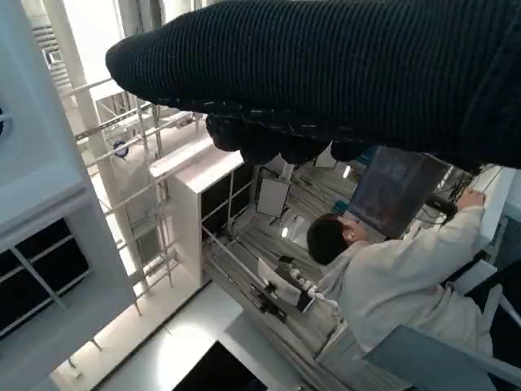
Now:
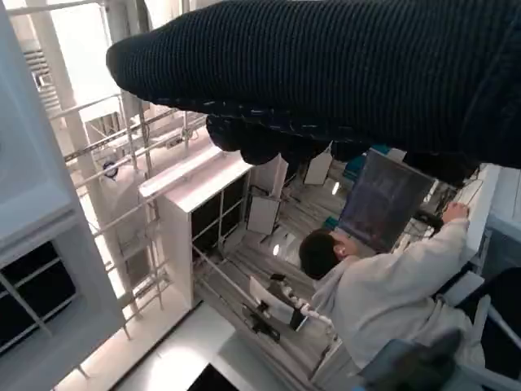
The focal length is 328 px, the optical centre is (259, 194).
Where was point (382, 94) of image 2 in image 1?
on the gripper
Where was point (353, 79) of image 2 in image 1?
on the gripper
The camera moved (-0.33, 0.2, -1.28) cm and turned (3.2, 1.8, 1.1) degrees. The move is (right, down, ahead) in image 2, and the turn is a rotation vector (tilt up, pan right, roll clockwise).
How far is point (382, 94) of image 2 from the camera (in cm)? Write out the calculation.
Same point in image 1: it moves with the camera, so can't triangulate
Depth by eye ~ 6.0 cm
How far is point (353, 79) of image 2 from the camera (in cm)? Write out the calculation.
Same point in image 1: it moves with the camera, so can't triangulate
Depth by eye ~ 6.2 cm
